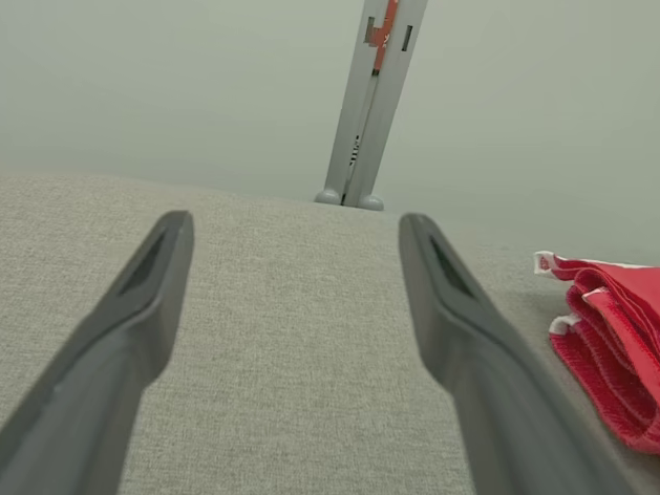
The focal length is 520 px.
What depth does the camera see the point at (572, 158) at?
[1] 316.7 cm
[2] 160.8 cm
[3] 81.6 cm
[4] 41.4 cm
[3]
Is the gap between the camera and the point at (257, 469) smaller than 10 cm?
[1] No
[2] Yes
[1]
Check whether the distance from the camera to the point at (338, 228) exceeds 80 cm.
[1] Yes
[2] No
[2]
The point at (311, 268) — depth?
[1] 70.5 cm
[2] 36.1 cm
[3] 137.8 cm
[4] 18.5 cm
[2]
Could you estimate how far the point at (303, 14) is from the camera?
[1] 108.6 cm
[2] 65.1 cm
[2]
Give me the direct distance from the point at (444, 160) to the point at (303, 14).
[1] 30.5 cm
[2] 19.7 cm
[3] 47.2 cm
[1]
